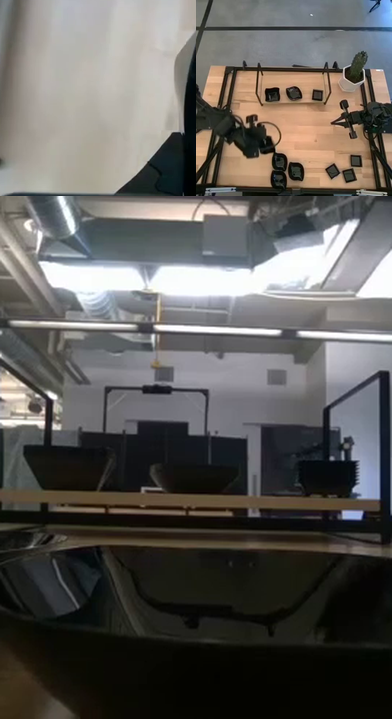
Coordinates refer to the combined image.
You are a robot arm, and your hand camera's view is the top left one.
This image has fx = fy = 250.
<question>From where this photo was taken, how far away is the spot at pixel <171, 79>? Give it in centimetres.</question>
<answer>31.7 centimetres.</answer>
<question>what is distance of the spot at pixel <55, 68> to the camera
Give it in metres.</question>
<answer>0.362 metres.</answer>
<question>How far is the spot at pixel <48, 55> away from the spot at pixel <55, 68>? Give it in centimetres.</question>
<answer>2.1 centimetres.</answer>
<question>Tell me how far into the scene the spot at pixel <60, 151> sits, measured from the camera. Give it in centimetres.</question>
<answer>34.6 centimetres.</answer>
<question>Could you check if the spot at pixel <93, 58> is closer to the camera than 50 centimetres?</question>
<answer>Yes.</answer>
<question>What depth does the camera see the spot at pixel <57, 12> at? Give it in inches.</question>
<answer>14.6 inches.</answer>
